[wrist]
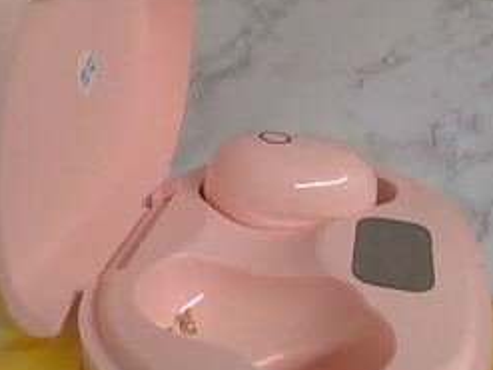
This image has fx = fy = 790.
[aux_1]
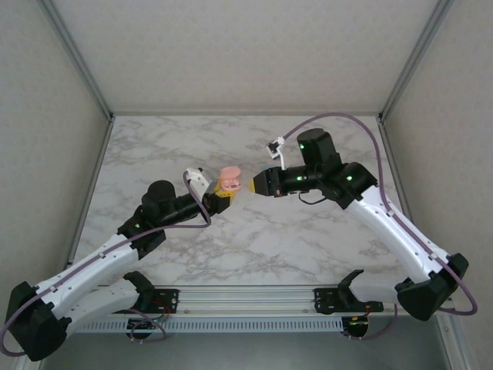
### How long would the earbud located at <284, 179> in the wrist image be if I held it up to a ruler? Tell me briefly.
Probably 0.8 in.

